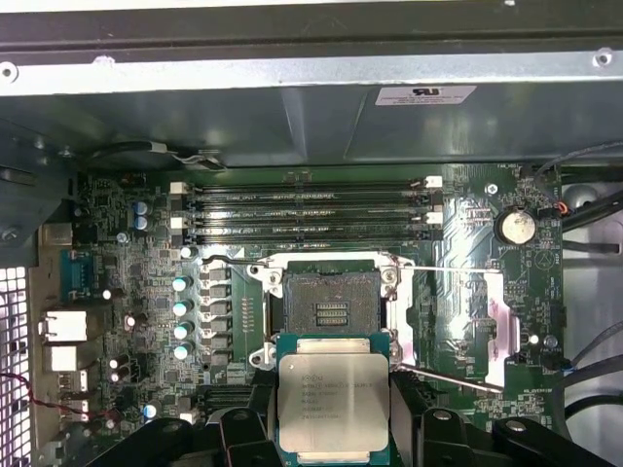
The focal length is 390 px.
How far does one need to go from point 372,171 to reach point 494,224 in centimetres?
8.2

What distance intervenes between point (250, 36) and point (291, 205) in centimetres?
15.2

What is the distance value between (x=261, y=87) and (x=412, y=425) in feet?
0.326

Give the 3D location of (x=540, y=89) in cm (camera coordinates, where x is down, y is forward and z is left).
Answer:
(-4.8, 12.2, -7.3)

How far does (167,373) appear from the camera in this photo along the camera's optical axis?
242 millimetres

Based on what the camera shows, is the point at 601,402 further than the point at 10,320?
Yes

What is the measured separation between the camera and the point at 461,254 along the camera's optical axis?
0.783ft

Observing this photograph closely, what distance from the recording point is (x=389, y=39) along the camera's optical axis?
0.089 meters

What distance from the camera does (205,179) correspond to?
23.9 centimetres

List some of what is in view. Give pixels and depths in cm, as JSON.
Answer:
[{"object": "cpu", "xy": [333, 401], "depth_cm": 14.5}, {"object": "case wall", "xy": [242, 123], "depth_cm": 15.9}]

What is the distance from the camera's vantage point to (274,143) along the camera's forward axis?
0.193 metres

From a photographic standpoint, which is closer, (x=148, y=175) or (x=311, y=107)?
(x=311, y=107)

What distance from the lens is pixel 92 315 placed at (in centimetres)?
22.1

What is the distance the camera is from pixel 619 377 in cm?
25.1

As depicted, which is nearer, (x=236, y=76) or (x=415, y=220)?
(x=236, y=76)

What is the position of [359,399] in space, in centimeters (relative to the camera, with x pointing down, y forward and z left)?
(6.1, 14.4, -1.8)

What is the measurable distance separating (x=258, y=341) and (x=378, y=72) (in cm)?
19.0

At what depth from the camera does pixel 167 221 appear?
0.242 meters
